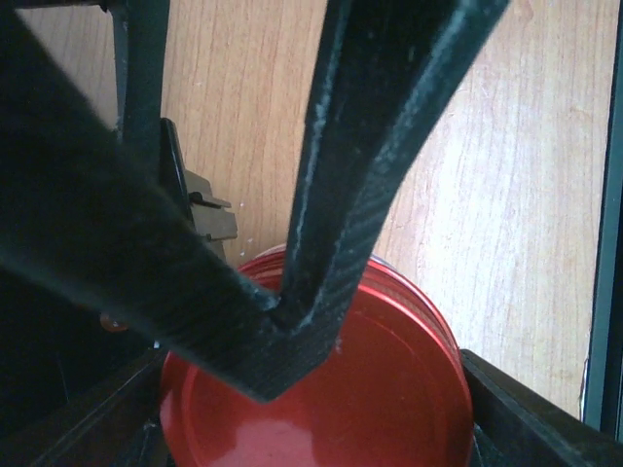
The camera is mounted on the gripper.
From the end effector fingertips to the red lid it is three centimetres.
